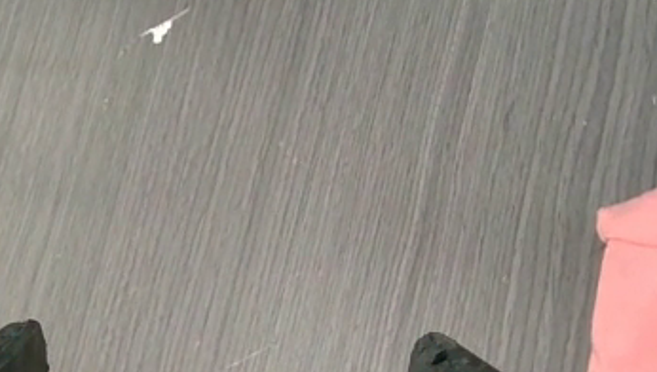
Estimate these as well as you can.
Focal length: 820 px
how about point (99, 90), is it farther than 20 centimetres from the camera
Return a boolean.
true
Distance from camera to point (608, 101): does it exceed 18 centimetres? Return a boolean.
true
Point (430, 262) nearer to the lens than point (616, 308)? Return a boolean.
false
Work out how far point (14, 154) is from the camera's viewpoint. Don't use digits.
thirty-five centimetres
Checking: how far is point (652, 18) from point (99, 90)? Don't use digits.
twenty-one centimetres
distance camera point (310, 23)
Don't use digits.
thirty-three centimetres
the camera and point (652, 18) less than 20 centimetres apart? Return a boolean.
false
